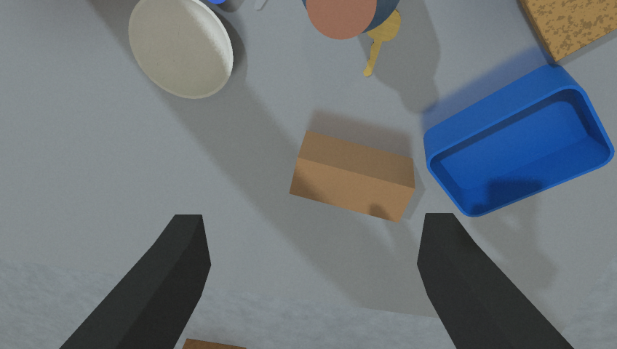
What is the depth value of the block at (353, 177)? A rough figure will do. 14 inches
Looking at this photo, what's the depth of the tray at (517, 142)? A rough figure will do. 14 inches
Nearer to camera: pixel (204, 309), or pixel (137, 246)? Pixel (137, 246)
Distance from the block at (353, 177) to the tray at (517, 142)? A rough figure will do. 6 inches
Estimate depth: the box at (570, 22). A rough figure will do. 11 inches
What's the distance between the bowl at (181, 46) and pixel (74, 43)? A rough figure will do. 5 inches
